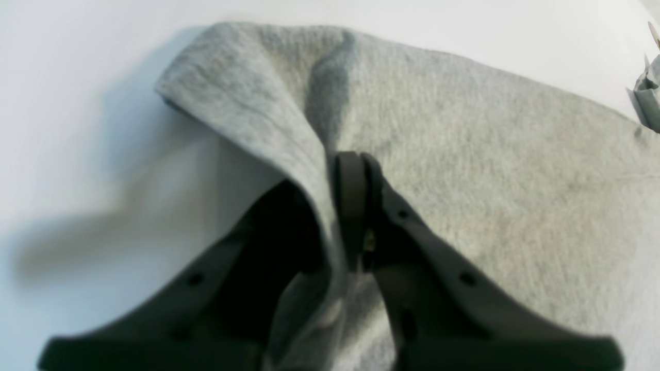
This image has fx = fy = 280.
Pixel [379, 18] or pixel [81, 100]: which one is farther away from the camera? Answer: Pixel [379, 18].
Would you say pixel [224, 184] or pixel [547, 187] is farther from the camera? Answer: Pixel [547, 187].
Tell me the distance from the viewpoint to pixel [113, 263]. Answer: About 9.6 centimeters.
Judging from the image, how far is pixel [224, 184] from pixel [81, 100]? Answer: About 5.8 centimeters.
